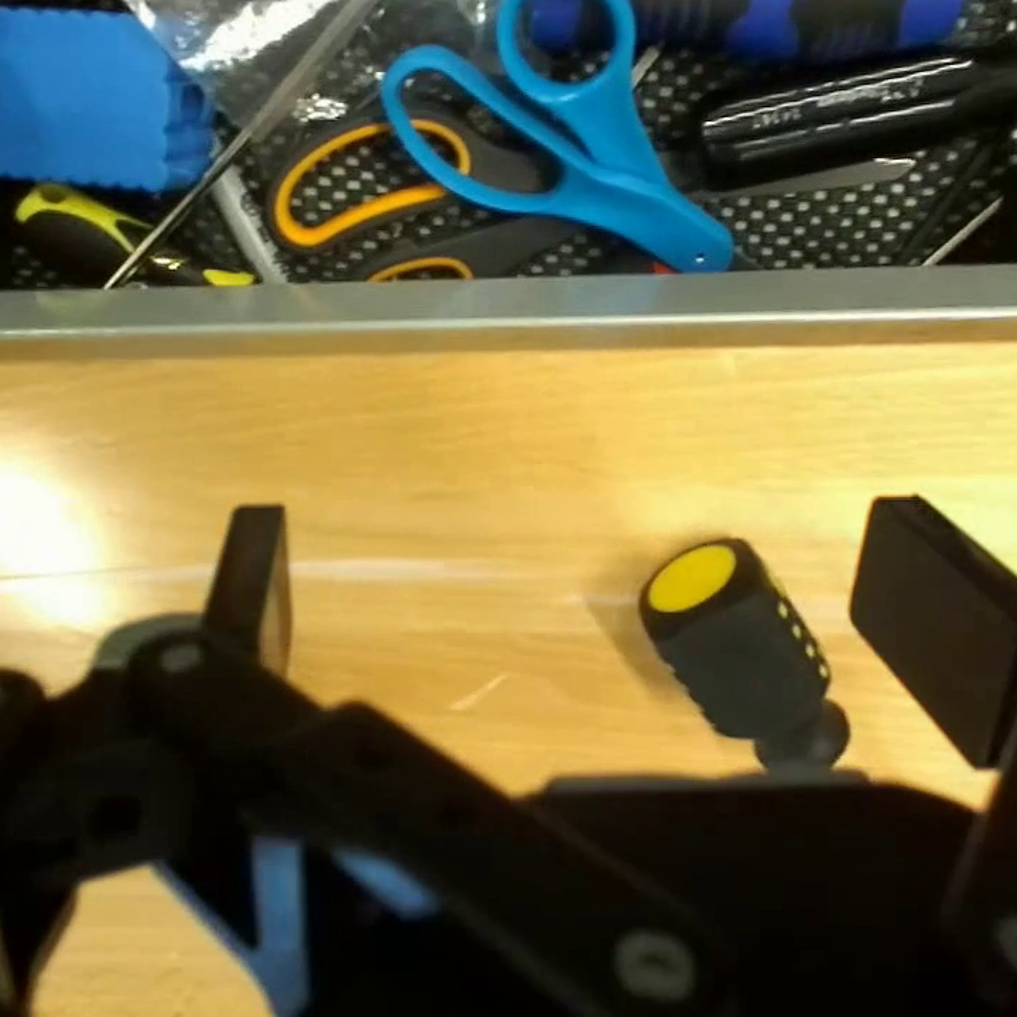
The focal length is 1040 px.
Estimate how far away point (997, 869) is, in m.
0.07
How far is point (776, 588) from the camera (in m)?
0.27
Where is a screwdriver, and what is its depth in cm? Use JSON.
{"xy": [739, 641], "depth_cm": 27.3}
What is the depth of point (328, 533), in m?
0.28
